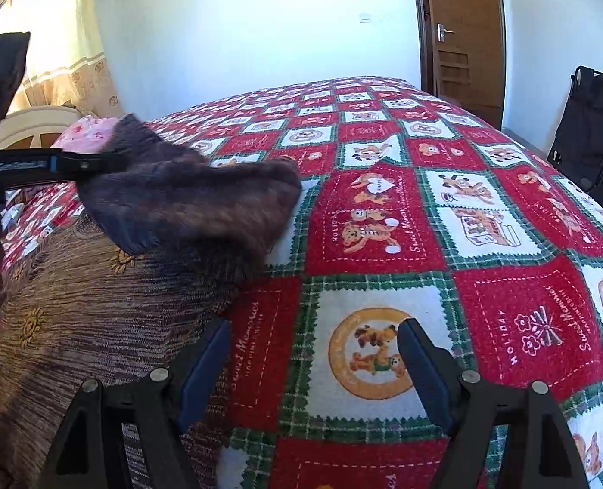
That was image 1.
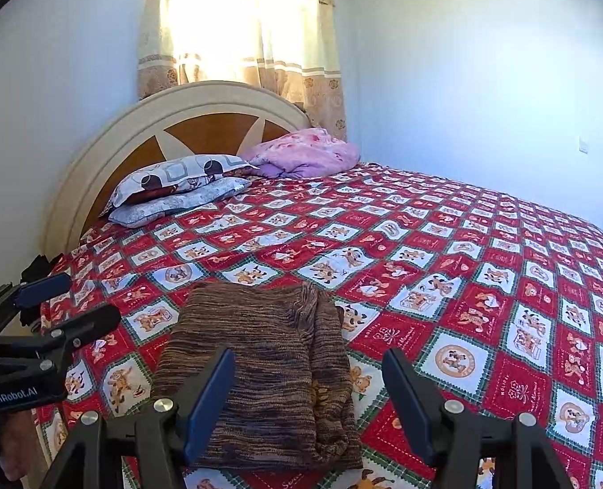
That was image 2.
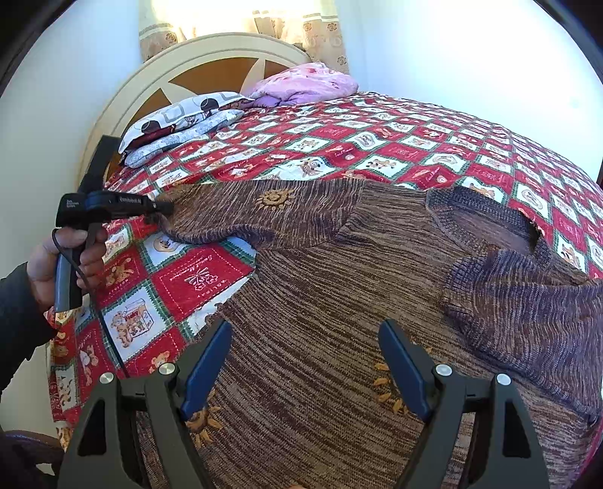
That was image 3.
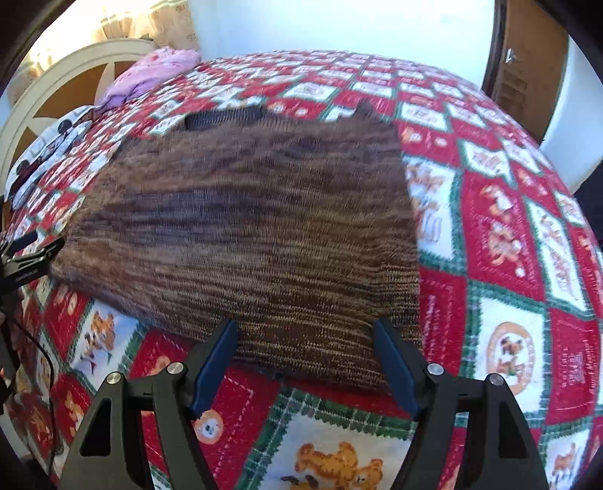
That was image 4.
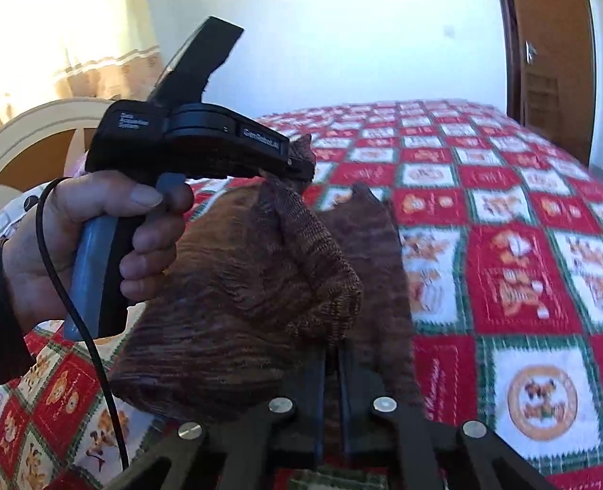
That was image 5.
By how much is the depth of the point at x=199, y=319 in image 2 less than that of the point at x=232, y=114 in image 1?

38.3 centimeters

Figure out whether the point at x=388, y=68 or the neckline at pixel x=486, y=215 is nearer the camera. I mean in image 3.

The neckline at pixel x=486, y=215

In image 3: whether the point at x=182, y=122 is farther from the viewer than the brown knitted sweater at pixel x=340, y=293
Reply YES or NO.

YES

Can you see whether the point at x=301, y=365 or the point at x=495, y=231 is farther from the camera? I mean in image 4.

The point at x=495, y=231

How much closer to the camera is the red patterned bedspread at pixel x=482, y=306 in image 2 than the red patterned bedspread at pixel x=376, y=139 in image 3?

11.7 centimeters

